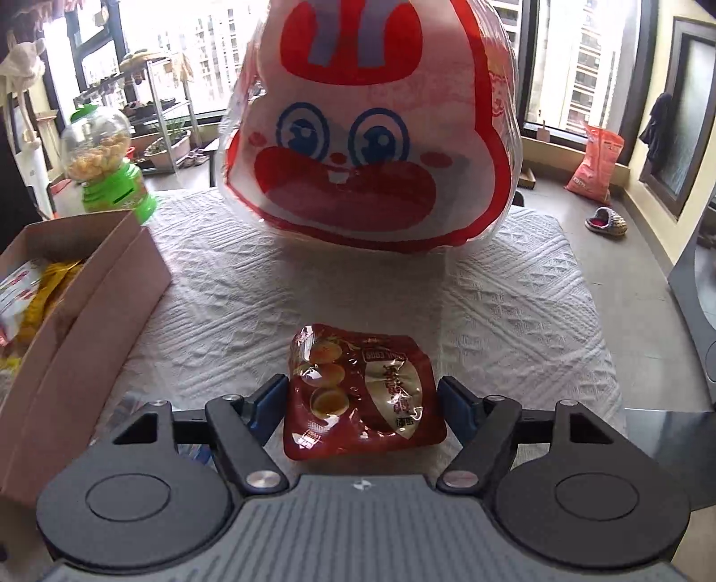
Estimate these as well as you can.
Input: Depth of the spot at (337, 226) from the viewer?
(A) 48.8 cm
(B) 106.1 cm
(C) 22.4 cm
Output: C
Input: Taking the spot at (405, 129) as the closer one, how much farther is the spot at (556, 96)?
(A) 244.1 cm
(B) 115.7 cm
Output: B
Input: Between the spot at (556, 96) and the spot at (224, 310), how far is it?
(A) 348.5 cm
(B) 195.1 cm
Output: B
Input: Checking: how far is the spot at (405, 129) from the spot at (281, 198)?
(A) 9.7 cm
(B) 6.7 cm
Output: A
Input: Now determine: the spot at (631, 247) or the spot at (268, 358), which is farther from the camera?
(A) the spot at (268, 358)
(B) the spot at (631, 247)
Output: B
